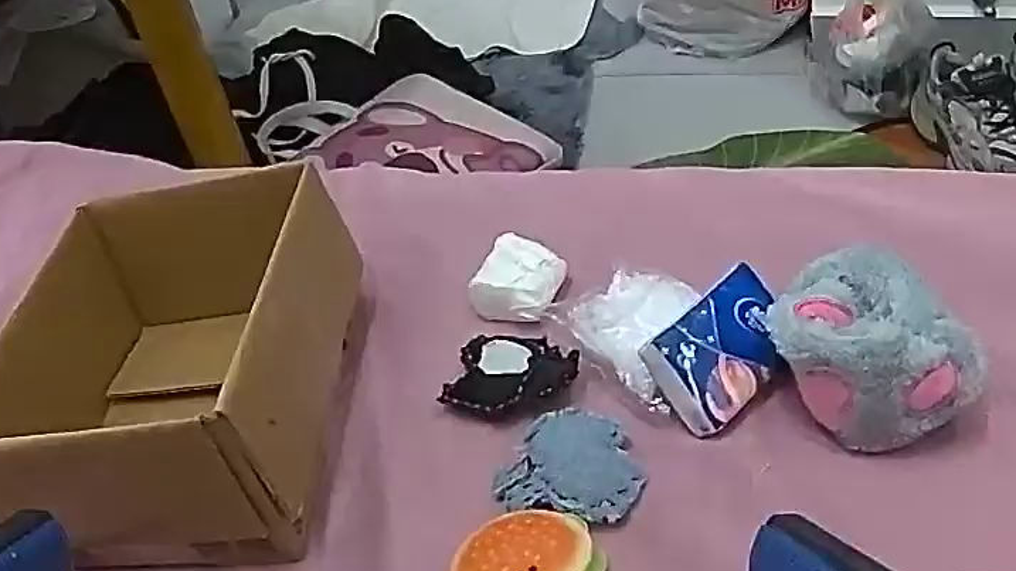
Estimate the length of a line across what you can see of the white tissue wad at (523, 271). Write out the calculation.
Real size ≈ 4.8 cm
Edges: (493, 321), (541, 244)
Size in the image = sqrt((541 - 493)^2 + (321 - 244)^2) = 91 px
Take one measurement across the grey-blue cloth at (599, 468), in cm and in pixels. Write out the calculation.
Real size ≈ 5.8 cm
Edges: (519, 454), (645, 476)
Size in the image = sqrt((645 - 519)^2 + (476 - 454)^2) = 128 px
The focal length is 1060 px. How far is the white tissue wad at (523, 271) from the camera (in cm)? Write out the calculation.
Depth = focal length * real size / size in the image = 1060 * 4.8 / 91 = 55.9 cm
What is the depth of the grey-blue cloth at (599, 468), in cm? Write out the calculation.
Depth = focal length * real size / size in the image = 1060 * 5.8 / 128 = 48.0 cm
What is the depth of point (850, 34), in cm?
131.1
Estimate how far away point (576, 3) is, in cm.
175.7
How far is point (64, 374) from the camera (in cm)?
55.7
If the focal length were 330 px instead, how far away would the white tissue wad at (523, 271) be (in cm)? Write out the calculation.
Depth = focal length * real size / size in the image = 330 * 4.8 / 91 = 17.4 cm
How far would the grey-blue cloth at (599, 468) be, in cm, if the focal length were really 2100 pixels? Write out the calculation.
Depth = focal length * real size / size in the image = 2100 * 5.8 / 128 = 95.2 cm
